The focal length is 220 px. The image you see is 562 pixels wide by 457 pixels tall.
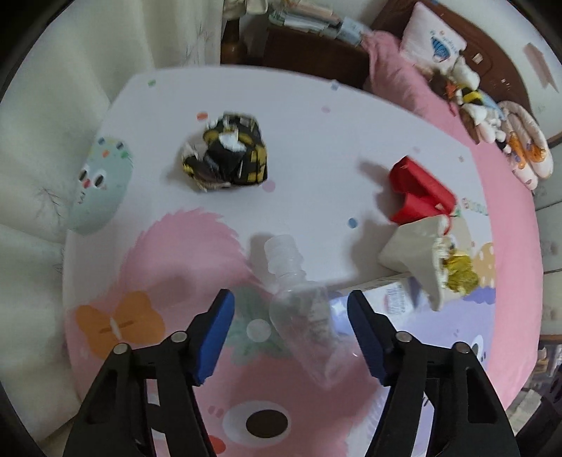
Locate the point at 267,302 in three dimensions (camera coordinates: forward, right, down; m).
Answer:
(0.182, -0.021, 0.055)

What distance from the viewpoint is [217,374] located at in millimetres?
159

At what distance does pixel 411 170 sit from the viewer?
0.20 metres

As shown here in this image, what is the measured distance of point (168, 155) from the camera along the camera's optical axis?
18.6 cm

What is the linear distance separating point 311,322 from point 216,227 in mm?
113

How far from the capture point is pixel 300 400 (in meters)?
0.17

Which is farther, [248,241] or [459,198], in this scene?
[459,198]

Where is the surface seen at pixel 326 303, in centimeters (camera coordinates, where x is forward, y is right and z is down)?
(15.9, 2.6, 4.9)

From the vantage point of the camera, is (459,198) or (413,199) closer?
(413,199)

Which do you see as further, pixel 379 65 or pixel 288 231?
pixel 379 65

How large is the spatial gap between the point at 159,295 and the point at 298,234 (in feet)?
0.45

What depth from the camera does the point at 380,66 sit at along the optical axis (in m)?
0.61

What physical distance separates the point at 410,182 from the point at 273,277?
6.93 inches

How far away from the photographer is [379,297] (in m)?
0.17

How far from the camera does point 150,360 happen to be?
6.1cm

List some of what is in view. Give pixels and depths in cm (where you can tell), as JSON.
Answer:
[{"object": "desk", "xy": [315, 116], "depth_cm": 23.6}, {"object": "clear plastic bottle", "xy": [305, 318]}]

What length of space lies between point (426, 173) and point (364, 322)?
20.2 centimetres

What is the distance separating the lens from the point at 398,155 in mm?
255
